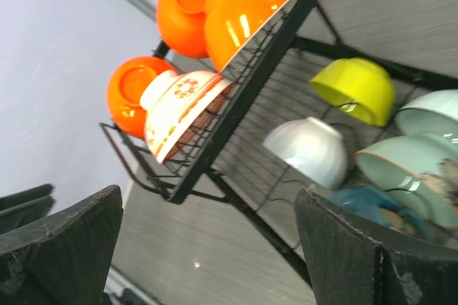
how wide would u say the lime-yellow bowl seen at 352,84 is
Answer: ~9.4 centimeters
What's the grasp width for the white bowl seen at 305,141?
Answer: ~10.0 centimeters
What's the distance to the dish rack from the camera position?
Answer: ~27.7 centimeters
